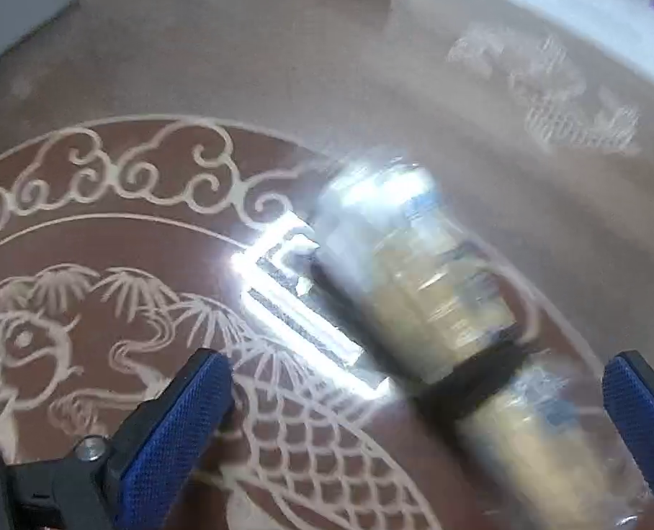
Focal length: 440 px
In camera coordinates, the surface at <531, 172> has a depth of 16.8cm.
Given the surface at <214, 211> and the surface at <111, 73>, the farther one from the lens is the surface at <111, 73>.
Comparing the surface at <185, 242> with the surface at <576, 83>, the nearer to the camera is the surface at <185, 242>.
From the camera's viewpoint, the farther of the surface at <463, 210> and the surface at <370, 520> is the surface at <463, 210>.
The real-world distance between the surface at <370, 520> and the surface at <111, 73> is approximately 22.8cm.
